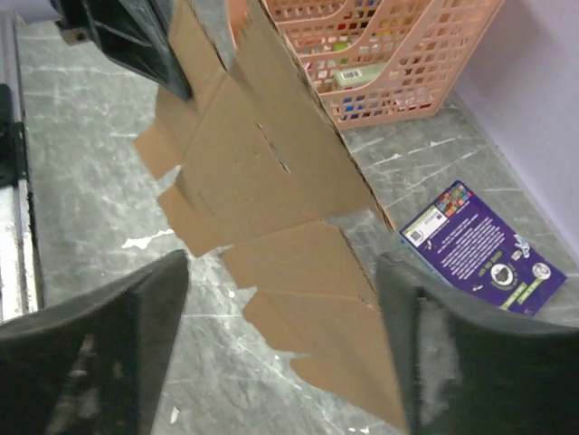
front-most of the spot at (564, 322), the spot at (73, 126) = The spot at (564, 322)
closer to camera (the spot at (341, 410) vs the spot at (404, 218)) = The spot at (341, 410)
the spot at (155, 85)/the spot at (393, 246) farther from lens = The spot at (155, 85)
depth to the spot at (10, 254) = 471 mm
